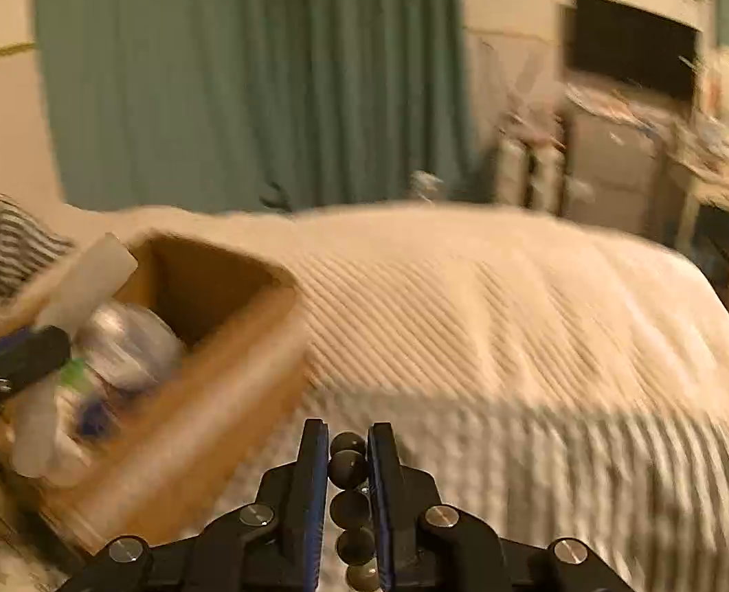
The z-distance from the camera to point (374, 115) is 2.06 metres.
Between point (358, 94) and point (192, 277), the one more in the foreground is point (192, 277).
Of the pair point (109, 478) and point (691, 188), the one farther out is point (691, 188).
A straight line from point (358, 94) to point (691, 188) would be 1.68 metres long.
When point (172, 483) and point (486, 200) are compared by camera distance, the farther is point (486, 200).
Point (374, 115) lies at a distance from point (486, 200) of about 0.74 metres.
